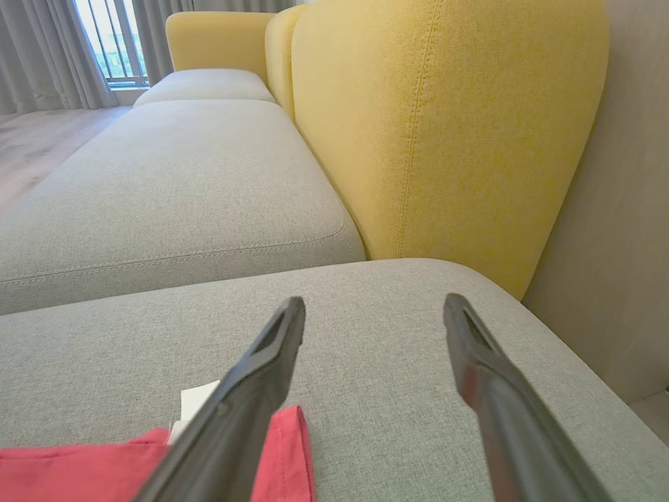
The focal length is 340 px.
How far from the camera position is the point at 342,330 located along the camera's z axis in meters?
0.287

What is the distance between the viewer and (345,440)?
201 millimetres

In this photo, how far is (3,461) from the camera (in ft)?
0.609

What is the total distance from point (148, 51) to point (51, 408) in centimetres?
353.2

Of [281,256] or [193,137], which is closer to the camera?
[281,256]

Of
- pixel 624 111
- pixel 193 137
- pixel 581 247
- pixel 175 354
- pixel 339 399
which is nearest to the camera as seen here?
pixel 339 399

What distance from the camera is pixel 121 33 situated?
302.9 centimetres

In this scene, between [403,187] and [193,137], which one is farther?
[193,137]

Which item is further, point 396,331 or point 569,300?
point 569,300

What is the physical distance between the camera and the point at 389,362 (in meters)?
0.255

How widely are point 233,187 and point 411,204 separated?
299 mm

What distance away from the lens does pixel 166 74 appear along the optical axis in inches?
122.44

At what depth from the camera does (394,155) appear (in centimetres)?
46.1

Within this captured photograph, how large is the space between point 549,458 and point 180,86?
192.3 centimetres

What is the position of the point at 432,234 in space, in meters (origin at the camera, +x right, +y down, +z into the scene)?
(0.143, -0.024, 0.493)

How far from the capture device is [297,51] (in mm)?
1180

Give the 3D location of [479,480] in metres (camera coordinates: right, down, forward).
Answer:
(0.083, 0.133, 0.179)

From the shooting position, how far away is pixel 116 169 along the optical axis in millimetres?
648

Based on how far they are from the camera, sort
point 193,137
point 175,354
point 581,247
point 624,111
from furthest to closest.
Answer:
point 193,137, point 581,247, point 624,111, point 175,354

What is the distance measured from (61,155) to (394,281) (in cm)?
230.4

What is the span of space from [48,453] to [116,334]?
11.5 centimetres

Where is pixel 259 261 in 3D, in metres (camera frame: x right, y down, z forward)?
(-0.103, 0.016, 0.489)

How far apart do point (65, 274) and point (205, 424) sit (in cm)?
49.0
